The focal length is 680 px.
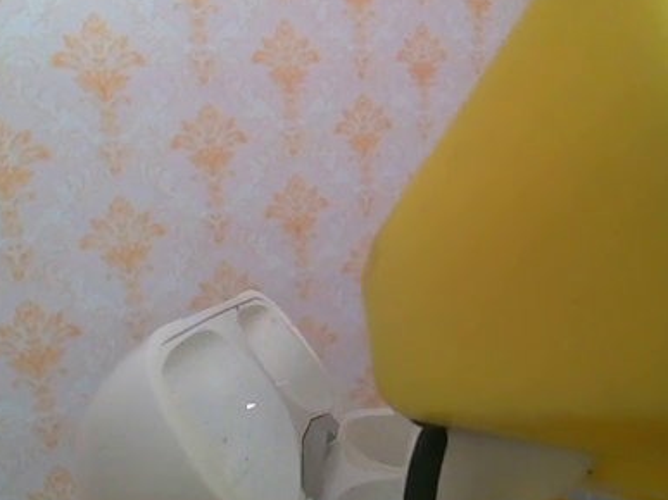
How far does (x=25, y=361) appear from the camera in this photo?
0.476 metres

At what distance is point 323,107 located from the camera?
1.884ft

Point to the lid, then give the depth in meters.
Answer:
[195,449], 0.052 meters

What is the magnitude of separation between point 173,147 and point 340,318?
0.214 metres

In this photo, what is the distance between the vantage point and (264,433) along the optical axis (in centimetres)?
6.3

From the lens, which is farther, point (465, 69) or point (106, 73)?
point (465, 69)

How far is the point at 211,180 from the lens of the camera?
0.529 m

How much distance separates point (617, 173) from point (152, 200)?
49.3 centimetres

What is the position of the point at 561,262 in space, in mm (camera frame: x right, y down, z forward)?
(14, 1, 41)

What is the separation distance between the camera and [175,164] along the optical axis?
512mm

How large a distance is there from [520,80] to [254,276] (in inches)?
20.66

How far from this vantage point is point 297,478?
0.063 metres

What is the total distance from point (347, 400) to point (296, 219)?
184 millimetres

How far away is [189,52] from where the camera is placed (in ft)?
1.655

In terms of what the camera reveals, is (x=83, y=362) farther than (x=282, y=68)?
No

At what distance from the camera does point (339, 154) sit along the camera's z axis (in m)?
0.589

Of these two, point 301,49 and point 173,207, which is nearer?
point 173,207

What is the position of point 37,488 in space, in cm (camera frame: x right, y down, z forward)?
(-20.9, 16.9, 49.2)
